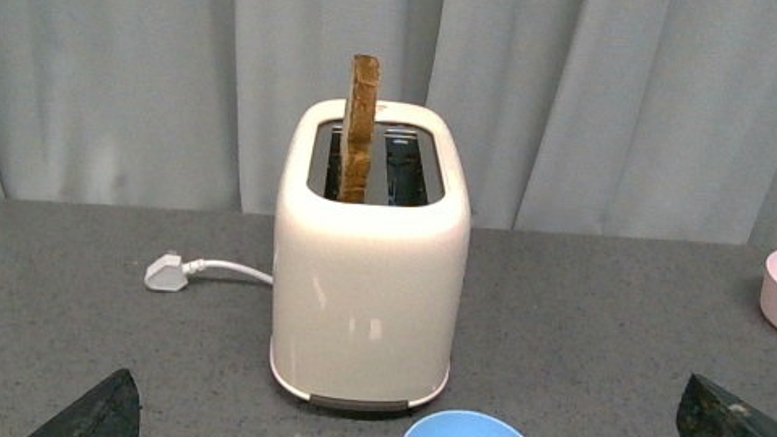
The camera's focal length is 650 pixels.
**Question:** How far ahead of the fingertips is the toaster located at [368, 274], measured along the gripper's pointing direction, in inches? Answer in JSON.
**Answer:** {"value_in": 10.9}

